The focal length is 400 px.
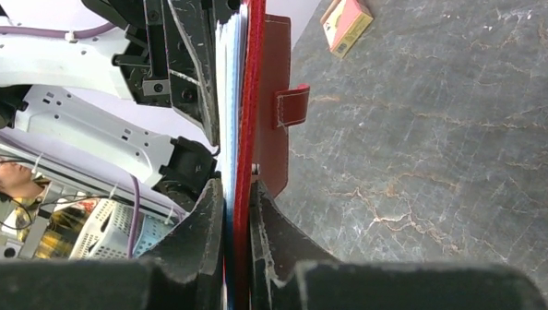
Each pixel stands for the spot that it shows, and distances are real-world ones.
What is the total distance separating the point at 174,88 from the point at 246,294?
0.17 meters

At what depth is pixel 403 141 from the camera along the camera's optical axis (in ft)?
1.19

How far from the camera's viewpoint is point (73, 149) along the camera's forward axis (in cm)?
82.4

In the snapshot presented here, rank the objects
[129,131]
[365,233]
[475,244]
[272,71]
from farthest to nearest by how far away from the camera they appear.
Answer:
[129,131]
[365,233]
[475,244]
[272,71]

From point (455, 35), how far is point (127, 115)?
66.8cm

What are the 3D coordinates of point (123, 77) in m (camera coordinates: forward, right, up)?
(0.365, -0.143, 0.073)

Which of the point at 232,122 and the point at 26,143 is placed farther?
the point at 26,143

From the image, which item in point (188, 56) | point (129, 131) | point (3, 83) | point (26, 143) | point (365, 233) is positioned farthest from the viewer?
point (26, 143)

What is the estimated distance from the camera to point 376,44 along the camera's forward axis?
0.48m

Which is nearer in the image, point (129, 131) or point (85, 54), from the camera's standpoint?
point (85, 54)

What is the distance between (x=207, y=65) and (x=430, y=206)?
0.20 meters

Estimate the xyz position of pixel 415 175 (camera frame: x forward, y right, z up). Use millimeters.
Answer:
(332, 114, -16)

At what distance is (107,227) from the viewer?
84.4cm

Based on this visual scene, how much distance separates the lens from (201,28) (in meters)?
0.20

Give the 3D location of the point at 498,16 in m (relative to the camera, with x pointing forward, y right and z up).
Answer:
(0.324, 0.177, 0.110)

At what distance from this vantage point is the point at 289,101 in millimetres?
179

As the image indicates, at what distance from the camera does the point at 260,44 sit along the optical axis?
10.3 cm

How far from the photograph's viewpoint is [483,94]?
303 mm

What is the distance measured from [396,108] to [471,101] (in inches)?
3.40

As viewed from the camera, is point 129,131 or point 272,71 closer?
point 272,71

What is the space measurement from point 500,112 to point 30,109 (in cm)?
47.9

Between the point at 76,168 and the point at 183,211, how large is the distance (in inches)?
10.30

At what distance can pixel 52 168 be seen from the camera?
0.82 m
